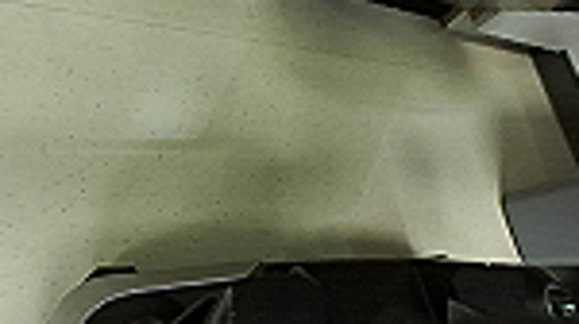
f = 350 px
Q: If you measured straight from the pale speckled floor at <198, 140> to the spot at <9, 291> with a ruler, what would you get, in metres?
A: 0.362 m
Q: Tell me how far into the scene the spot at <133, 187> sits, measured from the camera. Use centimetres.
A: 59.1 cm
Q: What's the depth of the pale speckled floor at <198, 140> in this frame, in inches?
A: 26.5 in
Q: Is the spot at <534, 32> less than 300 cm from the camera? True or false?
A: true
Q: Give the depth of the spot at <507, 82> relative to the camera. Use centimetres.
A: 126.5 cm
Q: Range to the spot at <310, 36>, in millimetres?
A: 894 mm
